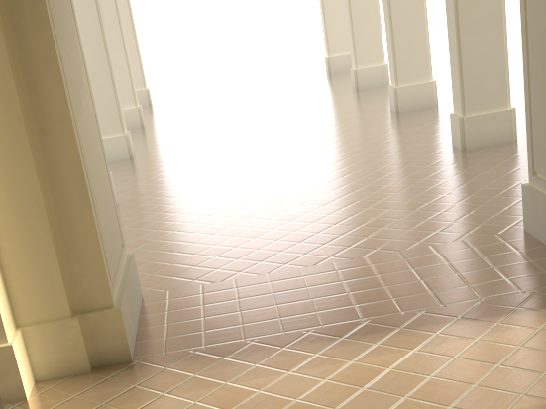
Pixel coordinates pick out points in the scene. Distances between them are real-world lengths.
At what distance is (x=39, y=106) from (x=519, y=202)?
198 inches

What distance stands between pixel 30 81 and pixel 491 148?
281 inches

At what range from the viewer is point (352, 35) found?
1884cm

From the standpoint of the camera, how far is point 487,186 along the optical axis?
31.6 feet

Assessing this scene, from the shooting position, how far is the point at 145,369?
6120mm

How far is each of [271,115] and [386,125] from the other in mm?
3689

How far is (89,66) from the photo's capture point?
48.2 ft

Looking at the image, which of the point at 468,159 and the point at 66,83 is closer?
the point at 66,83

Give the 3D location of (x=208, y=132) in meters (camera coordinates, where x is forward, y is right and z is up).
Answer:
(16.62, -1.22, 1.35)

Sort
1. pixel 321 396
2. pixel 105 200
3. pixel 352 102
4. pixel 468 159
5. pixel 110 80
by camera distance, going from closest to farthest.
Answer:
pixel 321 396 < pixel 105 200 < pixel 468 159 < pixel 110 80 < pixel 352 102

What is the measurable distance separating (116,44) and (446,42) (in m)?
11.4

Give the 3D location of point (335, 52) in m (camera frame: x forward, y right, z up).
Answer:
(22.68, 1.57, 3.81)

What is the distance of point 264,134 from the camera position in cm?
1537

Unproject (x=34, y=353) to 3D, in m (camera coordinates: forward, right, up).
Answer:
(6.15, -1.73, -1.07)

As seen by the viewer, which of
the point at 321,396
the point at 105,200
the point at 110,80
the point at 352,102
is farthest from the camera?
the point at 352,102

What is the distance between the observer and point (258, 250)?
8604 mm

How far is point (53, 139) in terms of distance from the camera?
19.5 ft

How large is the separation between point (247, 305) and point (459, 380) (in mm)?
2299

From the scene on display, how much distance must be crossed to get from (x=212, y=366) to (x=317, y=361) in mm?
751

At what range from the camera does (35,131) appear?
19.5ft

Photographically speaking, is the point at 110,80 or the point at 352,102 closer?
the point at 110,80

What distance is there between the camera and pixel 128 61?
18.5m

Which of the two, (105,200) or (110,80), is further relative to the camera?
(110,80)
